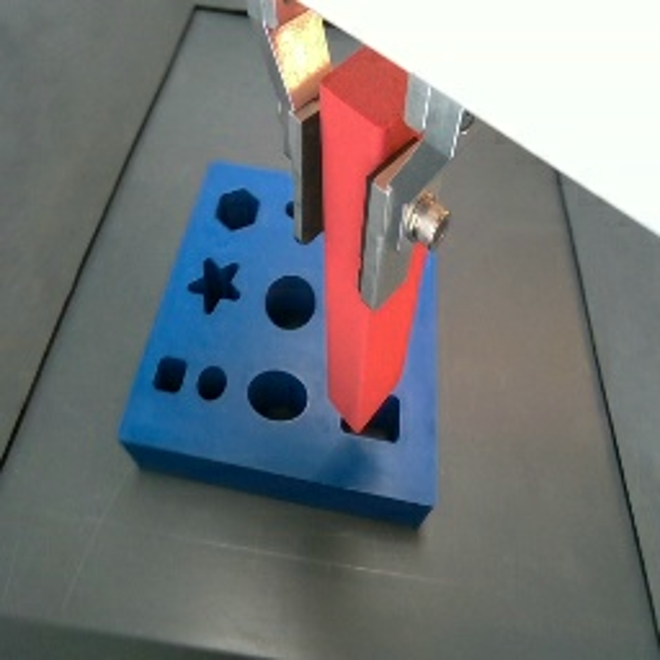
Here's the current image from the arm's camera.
Tell me the distance between the camera and point column 50, row 362.

about 36.4 cm

which of point column 344, row 359 and point column 202, row 416 does the camera see from farther away

point column 202, row 416

Checking: how far is point column 426, row 228 from my camera right now?

about 11.8 cm

Of point column 261, row 532 and point column 140, row 81, which sits deeper in the scene?

point column 140, row 81

Find the distance between point column 78, row 88 and the camera.

about 43.7 cm

What is the Euclidean distance between point column 50, row 362 and point column 344, row 359?

about 30.5 cm

How far is point column 140, row 81 located from point column 426, row 228?

about 51.6 cm

